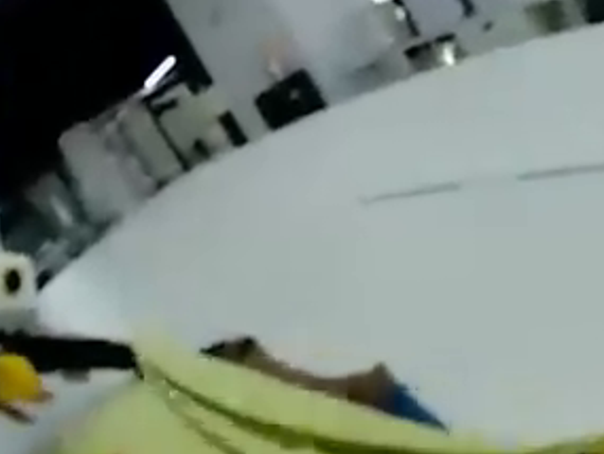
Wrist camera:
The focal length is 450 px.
**Question:** distance camera the template at pixel (526,168)
Measure in inches.
**Answer:** approximately 12.5 in

**Question:** Estimate the distance from the camera to the surface at (501,289). Measure in inches.
**Answer:** approximately 8.6 in

**Question:** How far off is the surface at (499,43) from whoever took this picture? Measure in inches.
**Answer:** approximately 77.5 in

**Question:** Let me check the distance from the surface at (278,151) to the template at pixel (526,168). Measure in inches.
**Answer:** approximately 29.8 in

**Question:** how far is the surface at (501,289) from the surface at (113,128) in real life
Measure in inches.
**Answer:** approximately 246.6 in

**Question:** Distance, the surface at (499,43) to the surface at (208,28)? Measure in inches.
**Answer:** approximately 83.1 in

